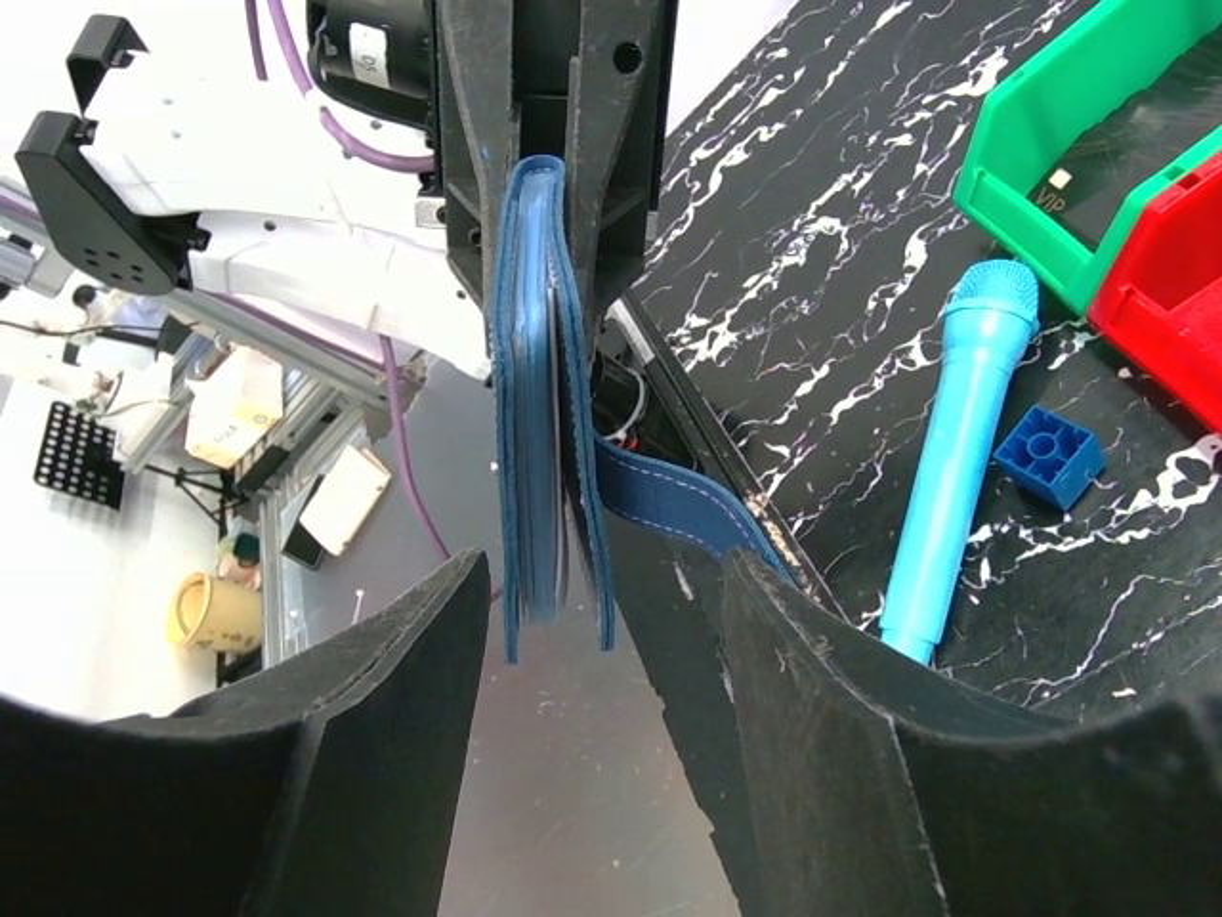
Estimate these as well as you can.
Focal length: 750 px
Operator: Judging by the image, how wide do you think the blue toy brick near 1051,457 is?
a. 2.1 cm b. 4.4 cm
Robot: b. 4.4 cm
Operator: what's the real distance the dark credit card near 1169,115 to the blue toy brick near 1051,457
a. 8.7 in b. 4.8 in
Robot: a. 8.7 in
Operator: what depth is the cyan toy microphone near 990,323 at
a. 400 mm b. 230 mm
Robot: a. 400 mm
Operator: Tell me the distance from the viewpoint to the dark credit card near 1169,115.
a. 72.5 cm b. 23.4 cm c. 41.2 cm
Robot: c. 41.2 cm
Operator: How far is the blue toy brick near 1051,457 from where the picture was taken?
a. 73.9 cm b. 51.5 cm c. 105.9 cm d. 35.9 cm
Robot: d. 35.9 cm
